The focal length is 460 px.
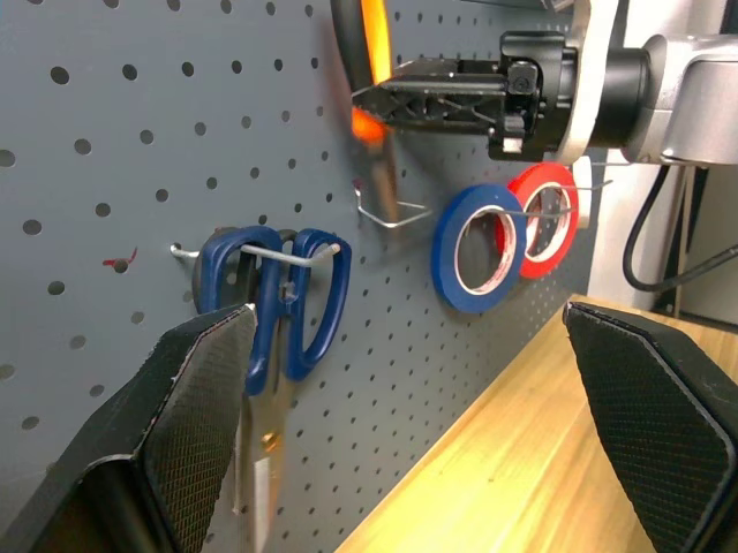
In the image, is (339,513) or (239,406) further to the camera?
(339,513)

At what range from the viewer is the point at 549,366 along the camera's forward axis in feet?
1.75

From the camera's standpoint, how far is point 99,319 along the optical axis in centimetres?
18.9

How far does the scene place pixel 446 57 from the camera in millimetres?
309

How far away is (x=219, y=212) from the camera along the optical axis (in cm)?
21.7

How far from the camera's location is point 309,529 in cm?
33.5

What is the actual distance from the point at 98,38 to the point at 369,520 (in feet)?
1.23

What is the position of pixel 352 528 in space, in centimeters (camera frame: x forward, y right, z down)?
(36.9, -1.3, 20.5)

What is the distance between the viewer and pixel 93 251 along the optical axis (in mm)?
181

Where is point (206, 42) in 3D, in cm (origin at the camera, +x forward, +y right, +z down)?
(19.3, -6.9, -10.2)

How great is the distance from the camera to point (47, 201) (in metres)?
0.17

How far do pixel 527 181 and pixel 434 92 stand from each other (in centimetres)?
22.2

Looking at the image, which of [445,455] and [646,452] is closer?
[646,452]

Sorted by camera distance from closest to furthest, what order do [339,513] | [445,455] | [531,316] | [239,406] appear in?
[239,406] → [339,513] → [445,455] → [531,316]

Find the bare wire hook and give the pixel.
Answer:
[391,225]

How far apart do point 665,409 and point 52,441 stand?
22.0 cm

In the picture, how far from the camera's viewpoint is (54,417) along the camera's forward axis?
0.612ft

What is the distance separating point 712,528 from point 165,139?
207 mm
